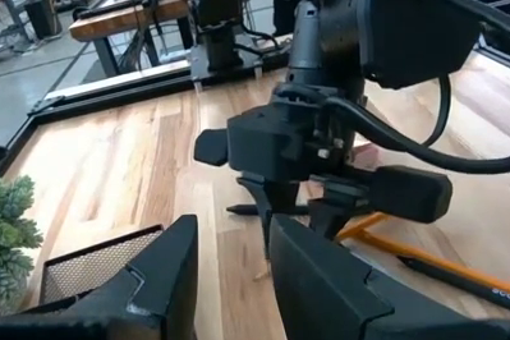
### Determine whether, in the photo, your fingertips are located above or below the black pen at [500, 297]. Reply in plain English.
The fingertips appear above the black pen at [500, 297] in the photo.

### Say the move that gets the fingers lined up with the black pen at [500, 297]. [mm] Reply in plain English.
185 millimetres to the right and 119 millimetres down in the tool frame.

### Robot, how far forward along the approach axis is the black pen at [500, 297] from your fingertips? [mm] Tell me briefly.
About 128 millimetres along the axis.

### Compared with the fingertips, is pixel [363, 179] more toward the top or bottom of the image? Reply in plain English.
Pixel [363, 179] is closer to the top edge than the fingertips.

